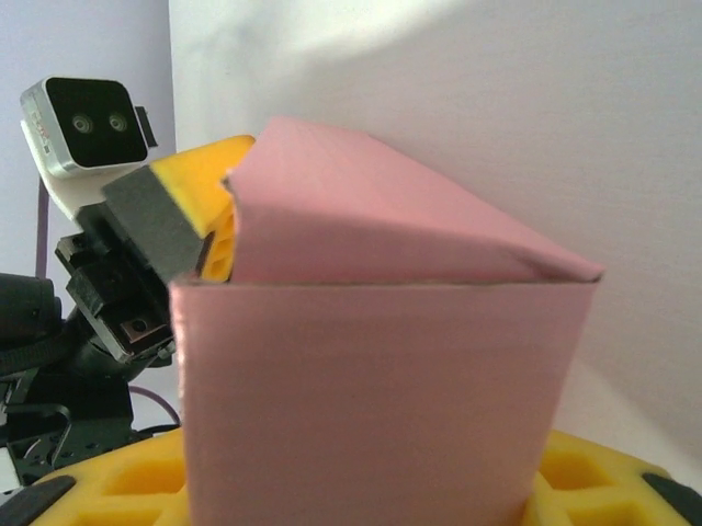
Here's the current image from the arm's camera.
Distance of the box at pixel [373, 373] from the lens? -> 0.047 m
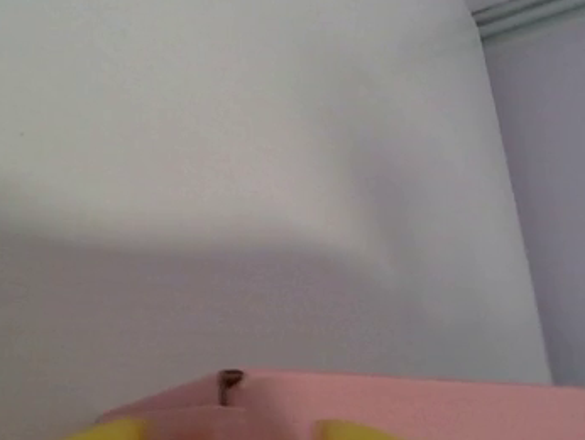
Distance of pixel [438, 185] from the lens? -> 0.443 m
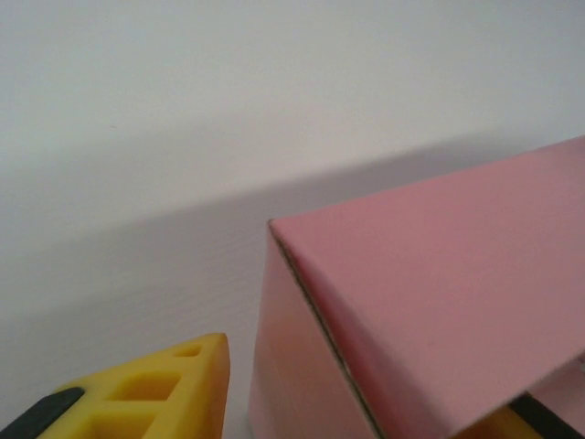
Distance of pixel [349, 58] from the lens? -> 0.286 m
